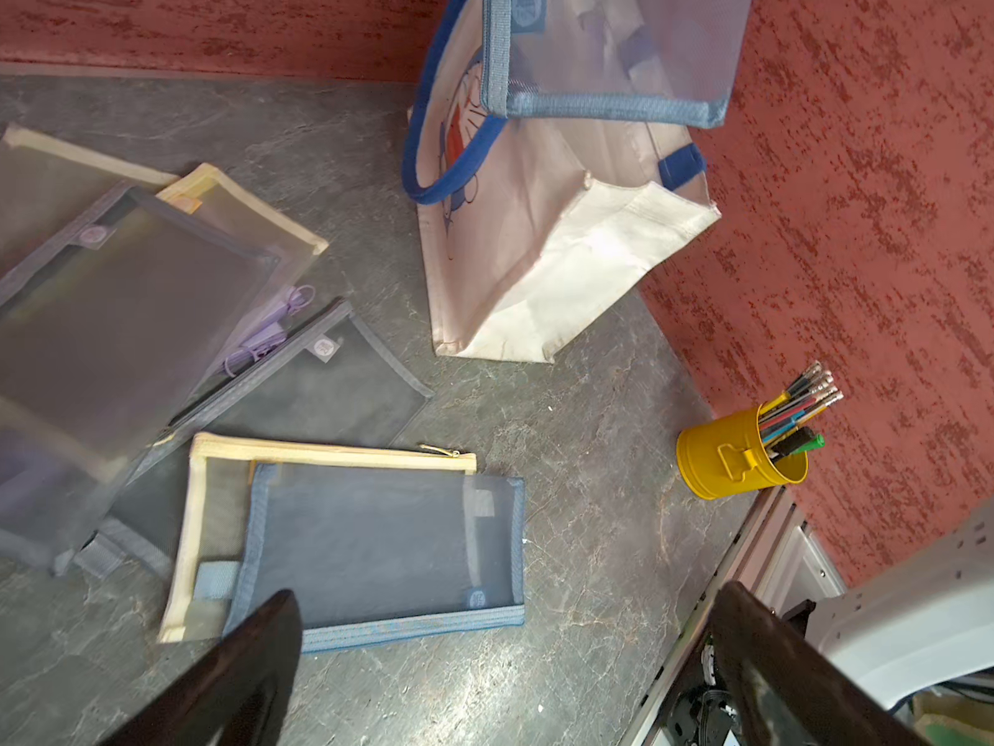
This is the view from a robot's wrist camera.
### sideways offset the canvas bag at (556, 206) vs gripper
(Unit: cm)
Close to 3.2 cm to the right.

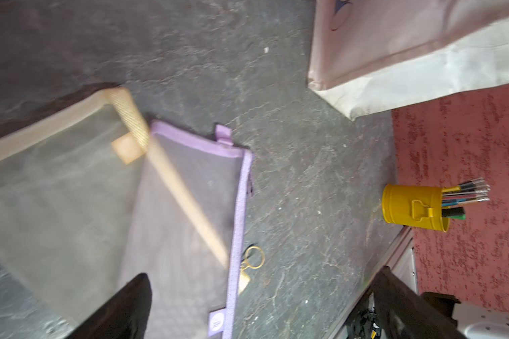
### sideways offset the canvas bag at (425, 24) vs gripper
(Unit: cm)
Close to 18.5 cm to the right.

